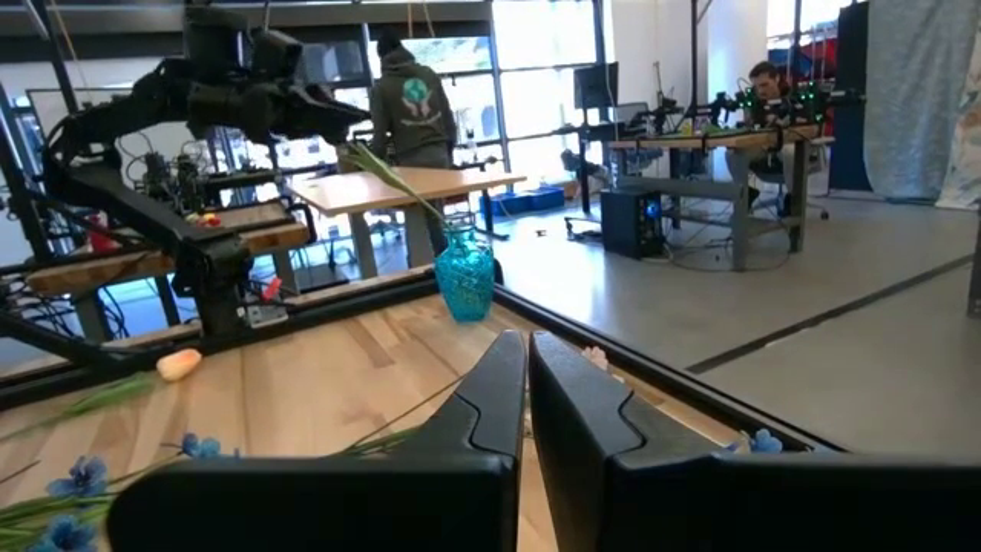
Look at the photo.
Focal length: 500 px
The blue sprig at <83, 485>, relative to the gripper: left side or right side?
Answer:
Left, no doubt.
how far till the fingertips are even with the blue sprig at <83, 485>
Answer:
18.3 cm ahead.
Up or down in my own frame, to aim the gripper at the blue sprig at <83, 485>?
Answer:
Move the gripper down.
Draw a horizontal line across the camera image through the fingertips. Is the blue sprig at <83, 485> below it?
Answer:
Yes.
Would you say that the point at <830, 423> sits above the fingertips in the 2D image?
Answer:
No.
